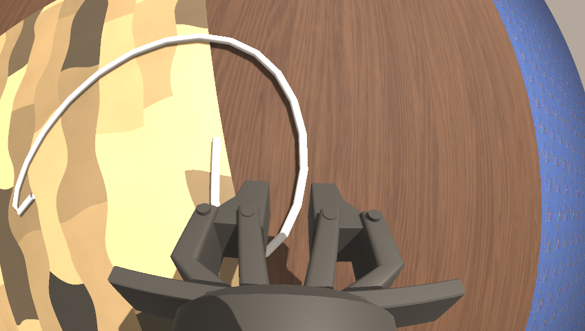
How far laterally do the gripper fingers have to travel to be aligned with the spot at (50, 178) (inches)? No need to be exact. Just the number. Count left as positive.
6
Looking at this frame, how far are the fingertips from the spot at (158, 149) (inches)? No need to be exact. Just the number.
3
Determine if the end effector, advanced 0.83 inches along its pointing direction, would still be short of the spot at (40, 178). Write 1 for yes and 0 for no.
0
does the gripper need to shift left to line up with the spot at (40, 178)
Write 1 for yes and 0 for no.
1
What depth does the camera see the spot at (50, 178) at (inches)? No need to be exact. Just the number.
5
